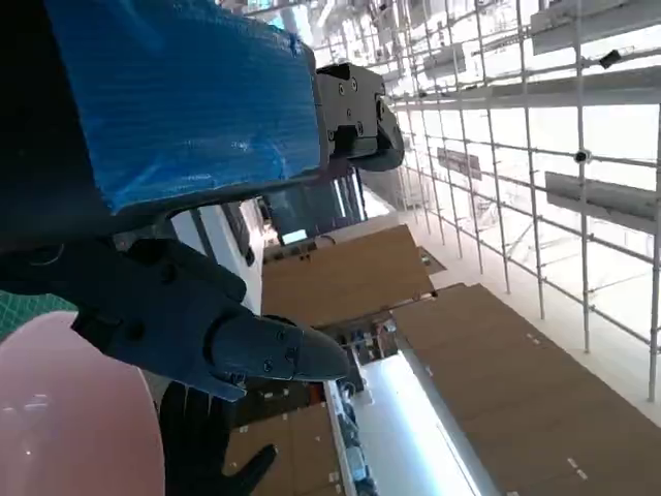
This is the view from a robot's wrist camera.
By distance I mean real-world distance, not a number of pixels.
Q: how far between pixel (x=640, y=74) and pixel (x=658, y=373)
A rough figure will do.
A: Around 6 ft
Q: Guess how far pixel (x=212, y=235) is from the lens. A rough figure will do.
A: Around 3 ft
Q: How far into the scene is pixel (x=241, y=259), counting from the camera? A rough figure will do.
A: Around 4 ft
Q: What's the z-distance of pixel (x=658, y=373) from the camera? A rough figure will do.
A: Around 8 ft
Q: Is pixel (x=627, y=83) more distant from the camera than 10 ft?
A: No
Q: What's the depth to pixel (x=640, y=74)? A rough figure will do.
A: Around 7 ft
